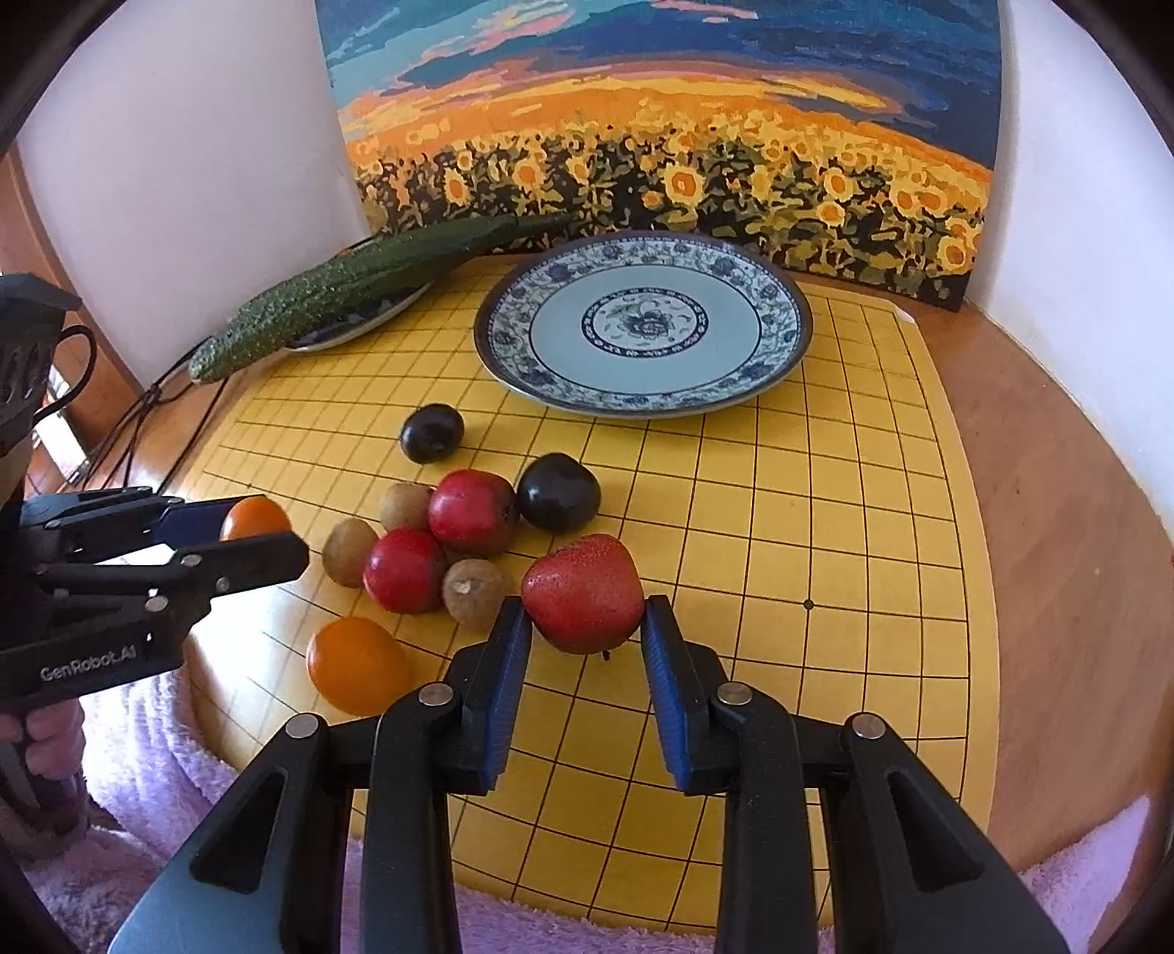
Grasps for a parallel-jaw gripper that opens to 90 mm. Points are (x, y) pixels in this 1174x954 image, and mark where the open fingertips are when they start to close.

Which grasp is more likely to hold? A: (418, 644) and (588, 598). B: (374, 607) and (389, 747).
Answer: B

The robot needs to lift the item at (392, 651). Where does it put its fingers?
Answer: [[350, 746], [403, 605]]

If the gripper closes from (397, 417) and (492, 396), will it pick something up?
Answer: No

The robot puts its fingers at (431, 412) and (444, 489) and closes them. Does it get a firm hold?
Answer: Yes

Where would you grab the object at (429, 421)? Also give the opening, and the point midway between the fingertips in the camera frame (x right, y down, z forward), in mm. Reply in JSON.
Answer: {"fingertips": [[374, 458], [512, 431]], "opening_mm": 69, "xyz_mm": [-67, -21, 194]}

